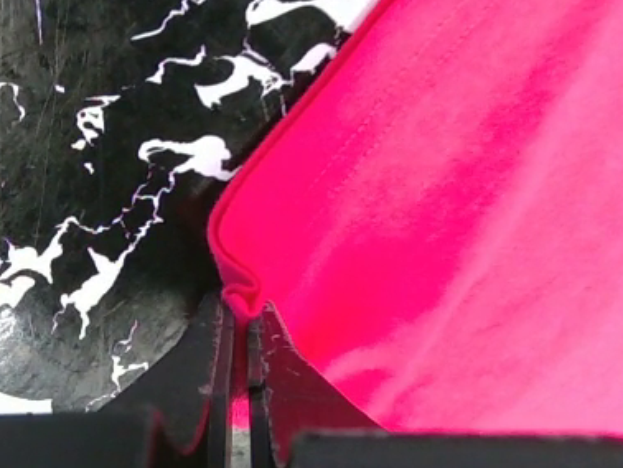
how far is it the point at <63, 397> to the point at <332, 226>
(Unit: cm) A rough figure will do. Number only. 8
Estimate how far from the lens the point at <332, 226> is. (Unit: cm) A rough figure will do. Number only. 16
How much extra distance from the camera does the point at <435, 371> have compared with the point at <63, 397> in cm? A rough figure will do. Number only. 3
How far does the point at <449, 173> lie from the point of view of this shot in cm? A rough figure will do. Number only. 16
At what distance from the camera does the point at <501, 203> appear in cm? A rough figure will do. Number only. 17
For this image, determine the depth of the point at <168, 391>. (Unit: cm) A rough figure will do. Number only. 9
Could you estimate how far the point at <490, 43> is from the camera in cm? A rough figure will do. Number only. 16
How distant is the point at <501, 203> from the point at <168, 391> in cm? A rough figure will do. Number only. 11
